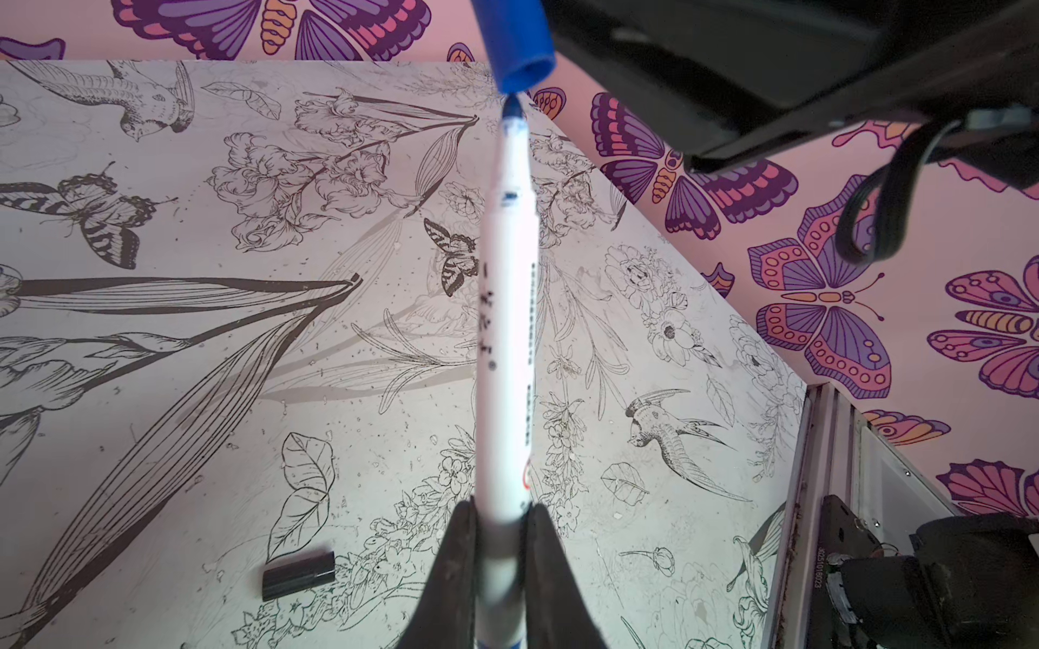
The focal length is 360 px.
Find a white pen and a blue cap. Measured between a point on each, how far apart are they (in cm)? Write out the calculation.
White pen: at (510, 224), depth: about 7.3 cm
Blue cap: at (514, 25), depth: about 7.4 cm
Offset across the image: about 3.8 cm
Depth offset = 7.4 - 7.3 = 0.1 cm
Total distance = sqrt(offset across the image^2 + depth offset^2) = sqrt(3.8^2 + 0.1^2) = 3.8 cm
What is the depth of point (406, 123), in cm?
45.2
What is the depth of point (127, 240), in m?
0.252
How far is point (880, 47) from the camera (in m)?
0.063
